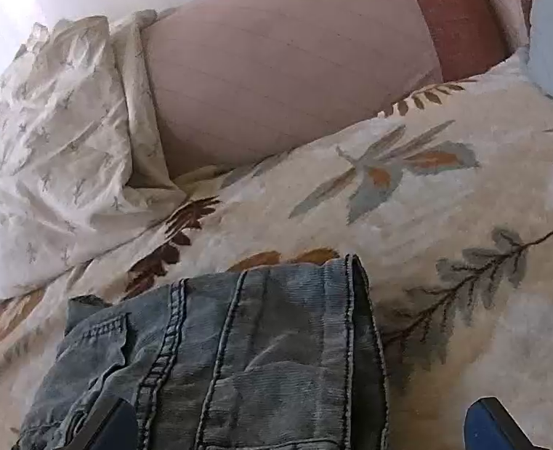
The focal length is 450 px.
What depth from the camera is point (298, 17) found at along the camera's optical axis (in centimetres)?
49.4

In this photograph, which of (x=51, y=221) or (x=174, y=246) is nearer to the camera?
(x=174, y=246)

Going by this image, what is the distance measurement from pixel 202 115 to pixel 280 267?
314 mm

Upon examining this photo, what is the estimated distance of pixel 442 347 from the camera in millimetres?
217

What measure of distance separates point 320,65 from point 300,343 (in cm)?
37.4

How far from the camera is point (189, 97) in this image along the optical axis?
1.690ft

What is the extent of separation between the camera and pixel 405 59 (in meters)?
0.485

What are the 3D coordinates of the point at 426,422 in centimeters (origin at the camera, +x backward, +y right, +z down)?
(-18.6, 7.0, 9.1)

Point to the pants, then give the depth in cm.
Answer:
[242, 419], 17.9 cm

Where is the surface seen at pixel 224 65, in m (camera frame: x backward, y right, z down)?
(-0.507, -0.062, -0.190)

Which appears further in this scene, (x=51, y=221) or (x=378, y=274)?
(x=51, y=221)

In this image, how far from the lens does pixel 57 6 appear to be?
2.280 feet

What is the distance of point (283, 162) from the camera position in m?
0.493

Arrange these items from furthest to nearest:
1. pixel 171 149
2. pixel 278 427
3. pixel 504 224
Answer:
pixel 171 149 > pixel 504 224 > pixel 278 427

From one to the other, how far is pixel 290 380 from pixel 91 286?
321 millimetres

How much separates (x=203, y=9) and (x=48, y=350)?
0.452 metres

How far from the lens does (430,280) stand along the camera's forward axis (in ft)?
0.847

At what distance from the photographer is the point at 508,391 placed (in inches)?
6.99
